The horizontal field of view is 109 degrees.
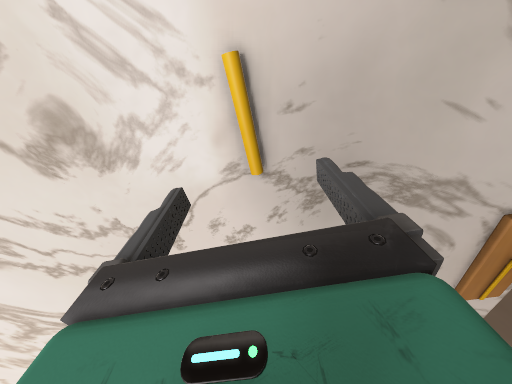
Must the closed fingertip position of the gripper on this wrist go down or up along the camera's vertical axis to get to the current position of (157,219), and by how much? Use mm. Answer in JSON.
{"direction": "down", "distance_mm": 25}

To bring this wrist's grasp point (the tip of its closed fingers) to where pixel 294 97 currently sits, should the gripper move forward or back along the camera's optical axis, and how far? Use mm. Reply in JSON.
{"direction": "forward", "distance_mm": 36}

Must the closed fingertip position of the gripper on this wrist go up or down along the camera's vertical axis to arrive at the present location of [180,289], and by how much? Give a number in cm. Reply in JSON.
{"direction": "down", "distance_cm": 3.7}

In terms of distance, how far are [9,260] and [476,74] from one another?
0.698 m

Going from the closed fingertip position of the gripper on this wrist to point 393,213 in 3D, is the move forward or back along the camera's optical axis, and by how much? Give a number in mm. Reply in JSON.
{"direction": "back", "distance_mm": 73}

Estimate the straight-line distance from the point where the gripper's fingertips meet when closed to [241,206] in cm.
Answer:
11.4

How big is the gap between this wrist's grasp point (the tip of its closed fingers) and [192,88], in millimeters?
117

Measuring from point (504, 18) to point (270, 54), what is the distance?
0.206 m

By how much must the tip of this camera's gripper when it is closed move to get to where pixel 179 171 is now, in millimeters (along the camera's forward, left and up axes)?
(78, 92, 19)

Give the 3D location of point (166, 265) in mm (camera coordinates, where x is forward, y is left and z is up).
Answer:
(65, 32, -26)

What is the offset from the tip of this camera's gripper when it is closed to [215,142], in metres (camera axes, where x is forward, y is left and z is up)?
(0.059, 0.042, 0.051)

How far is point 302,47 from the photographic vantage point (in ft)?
0.548

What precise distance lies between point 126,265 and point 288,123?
0.189 metres

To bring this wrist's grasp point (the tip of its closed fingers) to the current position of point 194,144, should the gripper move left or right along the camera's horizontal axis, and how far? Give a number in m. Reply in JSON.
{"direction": "left", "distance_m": 0.067}

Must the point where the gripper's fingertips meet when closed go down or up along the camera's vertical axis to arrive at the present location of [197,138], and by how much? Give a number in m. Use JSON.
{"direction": "up", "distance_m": 0.055}

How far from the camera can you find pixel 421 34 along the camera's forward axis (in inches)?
6.45

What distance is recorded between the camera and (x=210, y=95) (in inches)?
7.32

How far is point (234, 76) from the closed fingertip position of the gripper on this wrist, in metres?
0.099

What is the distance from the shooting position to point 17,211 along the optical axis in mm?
258

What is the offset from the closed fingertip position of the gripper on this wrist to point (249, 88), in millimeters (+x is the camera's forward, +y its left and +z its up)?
(31, 1, 98)
